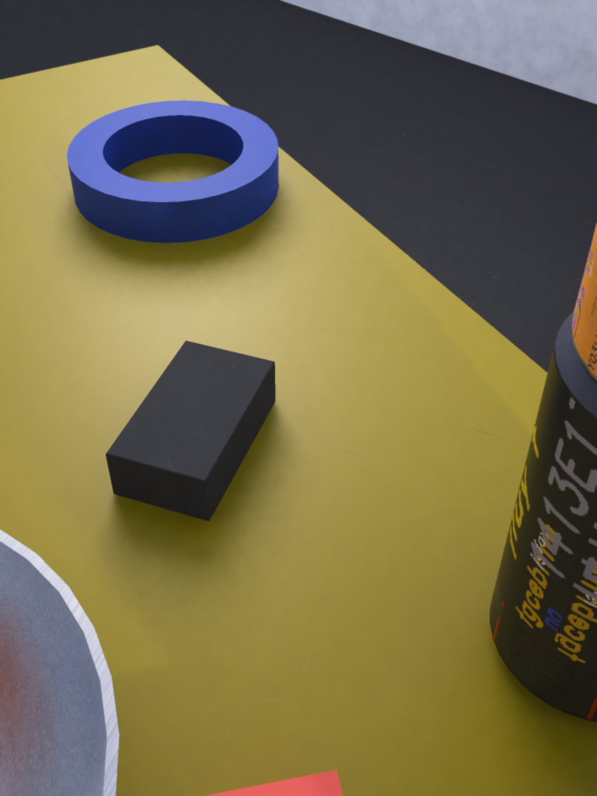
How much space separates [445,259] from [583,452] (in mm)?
1807

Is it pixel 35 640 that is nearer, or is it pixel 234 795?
pixel 234 795

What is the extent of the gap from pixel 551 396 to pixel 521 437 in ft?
0.480

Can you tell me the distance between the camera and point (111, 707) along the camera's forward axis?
0.236m

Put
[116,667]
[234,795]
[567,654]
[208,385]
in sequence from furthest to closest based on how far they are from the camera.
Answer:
[208,385] → [116,667] → [567,654] → [234,795]

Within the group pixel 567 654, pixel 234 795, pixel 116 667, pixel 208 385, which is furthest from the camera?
pixel 208 385

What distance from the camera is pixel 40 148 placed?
550 mm

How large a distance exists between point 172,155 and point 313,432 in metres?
0.243

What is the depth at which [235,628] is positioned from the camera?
0.309 m

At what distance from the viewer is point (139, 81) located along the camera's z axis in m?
0.619

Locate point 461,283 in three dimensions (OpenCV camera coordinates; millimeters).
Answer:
(338, -238, 1921)

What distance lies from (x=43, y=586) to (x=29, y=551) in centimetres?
1.2

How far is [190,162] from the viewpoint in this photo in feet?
1.766

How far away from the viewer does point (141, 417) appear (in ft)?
1.147

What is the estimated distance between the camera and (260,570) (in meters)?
0.326

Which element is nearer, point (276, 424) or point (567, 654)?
point (567, 654)

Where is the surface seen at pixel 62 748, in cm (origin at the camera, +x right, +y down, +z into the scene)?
(-6.5, 9.6, 25.4)

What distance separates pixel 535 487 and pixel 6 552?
0.507 ft

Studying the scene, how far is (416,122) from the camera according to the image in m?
2.449

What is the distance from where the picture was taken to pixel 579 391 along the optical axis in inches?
8.59

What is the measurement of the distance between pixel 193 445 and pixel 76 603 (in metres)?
0.093

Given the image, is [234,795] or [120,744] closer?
[234,795]

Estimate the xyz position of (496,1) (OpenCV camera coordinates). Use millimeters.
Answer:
(550, -1101, 2573)
